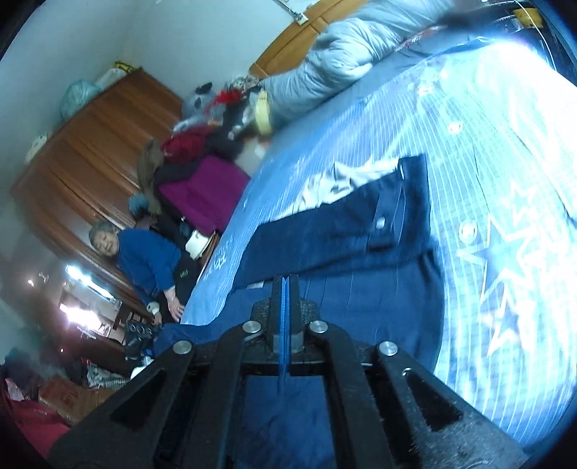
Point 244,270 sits 63.5cm from the camera.
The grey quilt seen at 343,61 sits 89.4cm from the camera.
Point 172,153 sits 131.8cm from the camera.
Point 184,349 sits 6.4cm from the camera.
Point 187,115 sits 186.1cm from the camera.
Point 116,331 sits 285.0cm from the camera.
